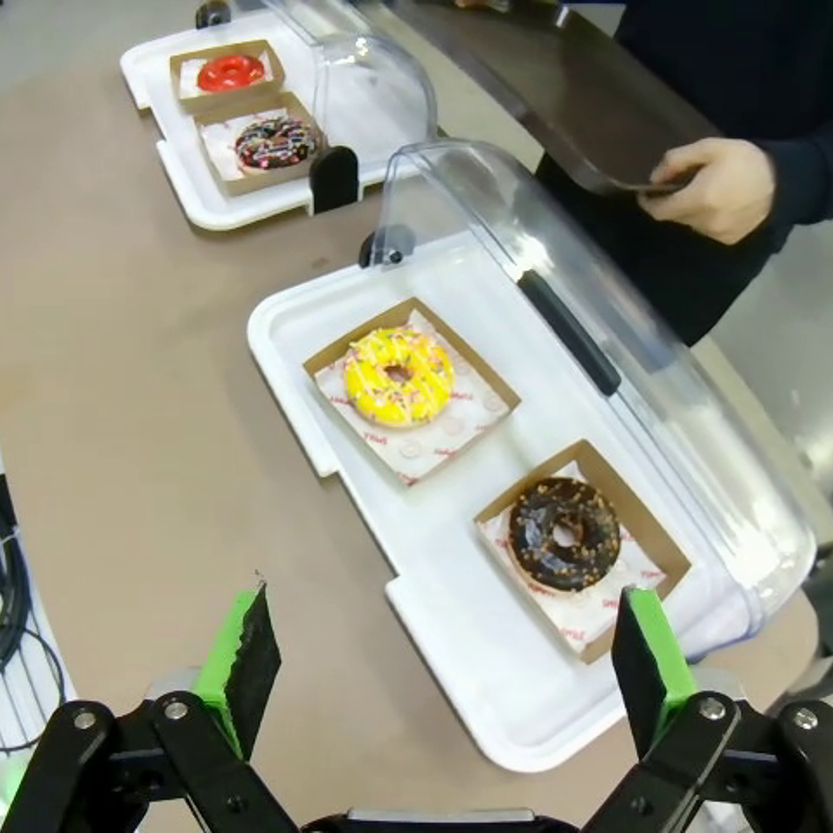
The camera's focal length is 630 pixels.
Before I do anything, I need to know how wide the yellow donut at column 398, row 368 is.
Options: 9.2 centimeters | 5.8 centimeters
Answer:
9.2 centimeters
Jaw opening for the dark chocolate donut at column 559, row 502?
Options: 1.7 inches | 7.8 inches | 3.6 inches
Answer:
3.6 inches
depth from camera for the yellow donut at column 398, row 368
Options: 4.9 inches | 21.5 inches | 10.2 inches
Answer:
21.5 inches
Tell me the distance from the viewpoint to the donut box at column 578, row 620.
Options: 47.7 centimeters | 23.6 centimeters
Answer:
47.7 centimeters
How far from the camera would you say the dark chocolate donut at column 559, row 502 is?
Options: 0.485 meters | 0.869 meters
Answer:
0.485 meters
